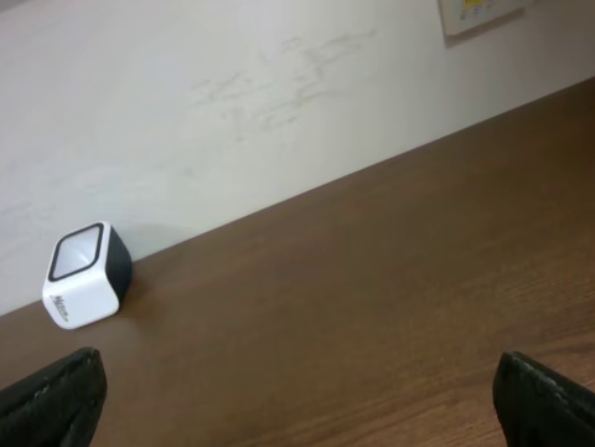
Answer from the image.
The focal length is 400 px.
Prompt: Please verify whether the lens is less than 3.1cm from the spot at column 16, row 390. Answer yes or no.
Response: no

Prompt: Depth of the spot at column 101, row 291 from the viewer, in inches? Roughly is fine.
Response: 20in from the camera.

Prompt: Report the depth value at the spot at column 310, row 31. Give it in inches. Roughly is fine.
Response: The depth is 22in.

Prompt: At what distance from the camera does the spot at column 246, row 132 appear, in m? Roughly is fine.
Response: Estimated at 0.59m.

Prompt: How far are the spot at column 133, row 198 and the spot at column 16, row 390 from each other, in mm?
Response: Approximately 577mm.

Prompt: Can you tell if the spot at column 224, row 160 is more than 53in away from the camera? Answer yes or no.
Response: no

